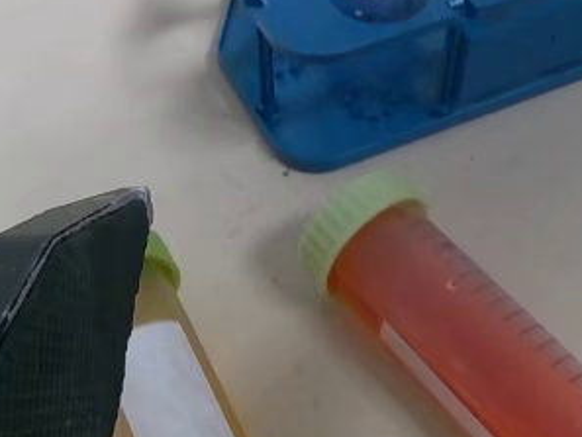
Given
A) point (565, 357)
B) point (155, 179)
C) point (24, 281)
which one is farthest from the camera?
point (155, 179)

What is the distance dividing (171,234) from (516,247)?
0.094m

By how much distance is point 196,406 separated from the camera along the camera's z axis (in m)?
0.165

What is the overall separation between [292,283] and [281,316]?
0.034ft

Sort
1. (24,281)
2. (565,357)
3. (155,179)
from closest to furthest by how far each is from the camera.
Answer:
(24,281), (565,357), (155,179)

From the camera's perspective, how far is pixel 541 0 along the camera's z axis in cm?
21.6

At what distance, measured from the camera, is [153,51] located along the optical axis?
263 millimetres

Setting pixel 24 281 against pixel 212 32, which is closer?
pixel 24 281

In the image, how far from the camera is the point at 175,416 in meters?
0.162

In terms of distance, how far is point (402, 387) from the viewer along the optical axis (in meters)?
0.184

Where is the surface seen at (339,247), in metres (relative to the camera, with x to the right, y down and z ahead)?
(0.012, 0.007, 0.187)

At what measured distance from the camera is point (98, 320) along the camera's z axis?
8.6 cm

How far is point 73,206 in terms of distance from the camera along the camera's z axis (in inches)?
3.61

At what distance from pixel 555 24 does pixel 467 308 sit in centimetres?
10.5

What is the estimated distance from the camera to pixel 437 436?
6.94 inches

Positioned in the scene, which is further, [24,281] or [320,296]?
[320,296]

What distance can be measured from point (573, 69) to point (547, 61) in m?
0.014

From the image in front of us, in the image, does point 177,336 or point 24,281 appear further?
point 177,336

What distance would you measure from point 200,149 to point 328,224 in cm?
6.2

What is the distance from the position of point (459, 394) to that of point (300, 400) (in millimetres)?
37

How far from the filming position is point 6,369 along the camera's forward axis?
0.067 meters

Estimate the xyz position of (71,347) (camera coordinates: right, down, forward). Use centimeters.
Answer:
(-2.1, 1.2, 7.8)

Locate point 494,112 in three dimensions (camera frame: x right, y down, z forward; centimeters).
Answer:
(6.6, -3.4, 24.4)
